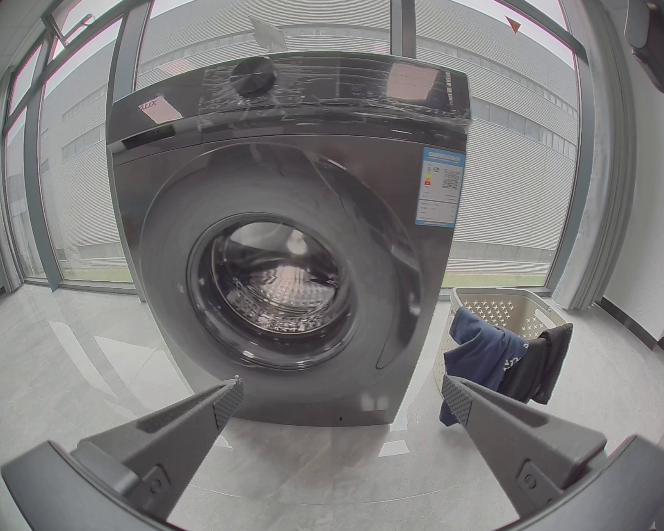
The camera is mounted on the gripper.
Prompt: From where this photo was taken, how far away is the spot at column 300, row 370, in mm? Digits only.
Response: 389

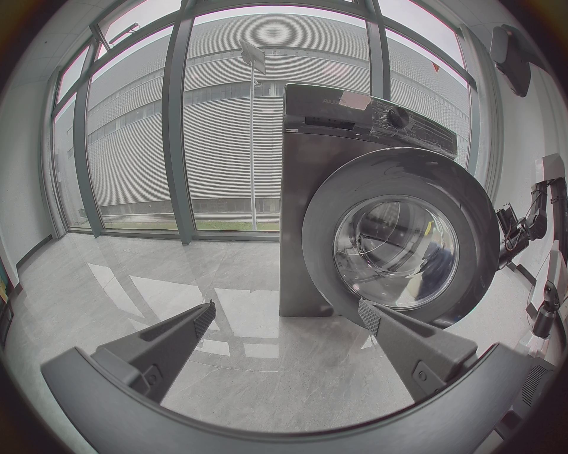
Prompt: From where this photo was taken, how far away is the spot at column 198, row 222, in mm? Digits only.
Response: 1258

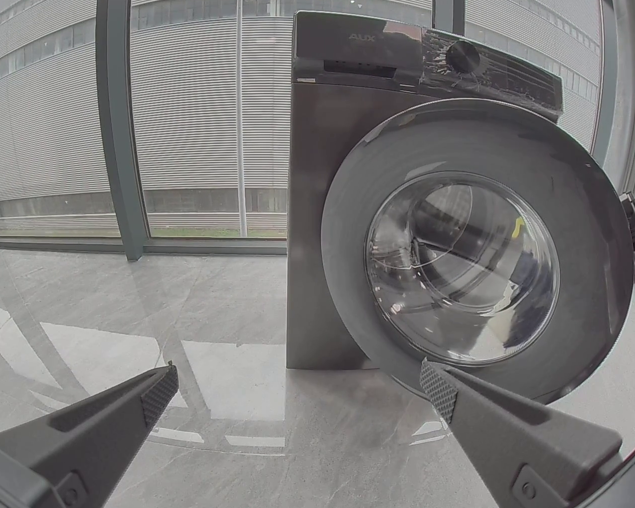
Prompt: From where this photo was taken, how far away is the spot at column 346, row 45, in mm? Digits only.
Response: 339

